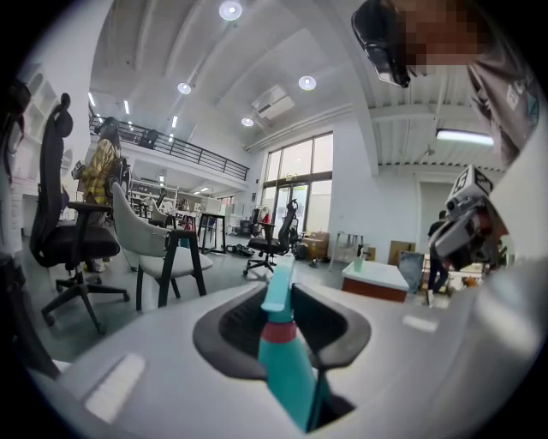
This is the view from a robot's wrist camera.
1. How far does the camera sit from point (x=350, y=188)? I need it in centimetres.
336.3 centimetres
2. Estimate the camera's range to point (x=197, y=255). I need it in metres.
0.552 metres
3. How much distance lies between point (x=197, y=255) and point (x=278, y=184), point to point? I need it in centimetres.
526.7 centimetres
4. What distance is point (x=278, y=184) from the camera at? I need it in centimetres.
552.7 centimetres
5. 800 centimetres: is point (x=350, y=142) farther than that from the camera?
No
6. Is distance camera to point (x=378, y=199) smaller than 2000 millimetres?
No
